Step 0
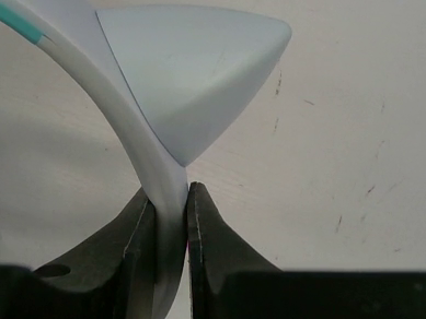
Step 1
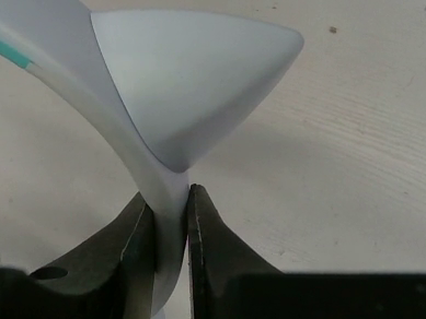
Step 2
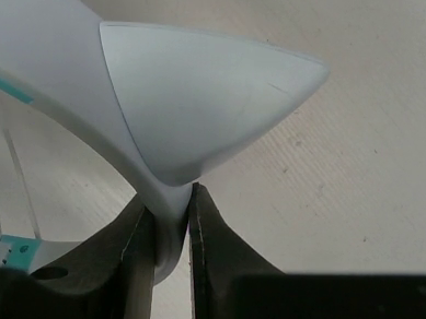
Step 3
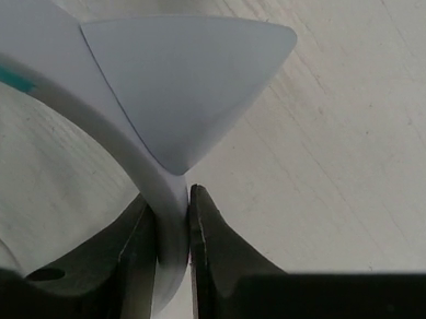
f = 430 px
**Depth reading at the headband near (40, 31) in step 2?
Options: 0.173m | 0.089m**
0.089m

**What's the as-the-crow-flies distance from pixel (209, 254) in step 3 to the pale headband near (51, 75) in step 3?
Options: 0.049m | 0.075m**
0.049m

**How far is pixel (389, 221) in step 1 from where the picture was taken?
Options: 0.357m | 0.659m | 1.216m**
0.357m

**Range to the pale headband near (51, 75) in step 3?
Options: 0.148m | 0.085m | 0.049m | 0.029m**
0.085m

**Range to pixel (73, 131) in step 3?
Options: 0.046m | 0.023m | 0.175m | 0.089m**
0.175m

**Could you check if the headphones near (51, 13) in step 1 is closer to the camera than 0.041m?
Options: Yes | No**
No

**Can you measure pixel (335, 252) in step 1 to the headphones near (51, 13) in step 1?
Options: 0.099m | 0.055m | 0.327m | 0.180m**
0.327m

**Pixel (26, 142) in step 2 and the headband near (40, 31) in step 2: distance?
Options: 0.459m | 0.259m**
0.259m

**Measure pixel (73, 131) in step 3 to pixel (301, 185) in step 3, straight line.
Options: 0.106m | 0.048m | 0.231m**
0.106m

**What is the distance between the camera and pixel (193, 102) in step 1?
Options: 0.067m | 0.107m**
0.107m

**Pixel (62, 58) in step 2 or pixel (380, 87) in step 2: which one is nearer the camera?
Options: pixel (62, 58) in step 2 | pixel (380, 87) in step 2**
pixel (62, 58) in step 2

